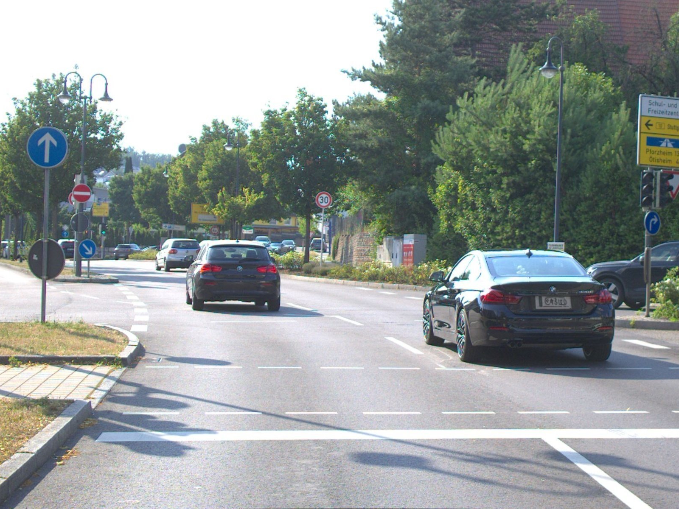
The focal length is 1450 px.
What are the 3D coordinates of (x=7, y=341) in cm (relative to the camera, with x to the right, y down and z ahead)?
(-407, 106, 1789)

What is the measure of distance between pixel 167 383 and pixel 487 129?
3040 centimetres

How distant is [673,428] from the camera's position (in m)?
11.6

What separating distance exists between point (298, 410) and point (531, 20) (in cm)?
5388

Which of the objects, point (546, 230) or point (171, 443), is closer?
point (171, 443)

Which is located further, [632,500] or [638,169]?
[638,169]

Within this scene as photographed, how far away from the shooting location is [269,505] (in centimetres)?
820

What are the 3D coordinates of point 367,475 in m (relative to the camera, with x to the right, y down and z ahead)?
(0.18, 1.40, 9.30)

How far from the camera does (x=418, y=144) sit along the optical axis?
55779 mm

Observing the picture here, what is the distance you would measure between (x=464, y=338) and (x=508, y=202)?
2509 cm

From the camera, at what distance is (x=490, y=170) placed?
45.8 meters

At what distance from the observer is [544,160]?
140 feet

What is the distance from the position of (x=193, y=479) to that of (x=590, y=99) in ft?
114

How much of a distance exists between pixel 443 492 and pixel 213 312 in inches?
760

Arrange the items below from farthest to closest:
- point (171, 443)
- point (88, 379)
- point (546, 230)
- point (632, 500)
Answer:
point (546, 230) > point (88, 379) > point (171, 443) > point (632, 500)

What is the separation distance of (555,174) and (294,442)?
32798mm

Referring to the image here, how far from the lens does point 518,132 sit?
45104 mm

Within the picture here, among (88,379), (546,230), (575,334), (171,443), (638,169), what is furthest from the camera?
(546,230)

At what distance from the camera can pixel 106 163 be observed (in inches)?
2257

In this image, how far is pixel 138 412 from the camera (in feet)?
40.3

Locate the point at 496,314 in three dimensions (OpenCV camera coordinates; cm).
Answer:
(182, 69, 1684)

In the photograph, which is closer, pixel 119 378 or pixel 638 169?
pixel 119 378

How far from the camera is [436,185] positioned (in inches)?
2145
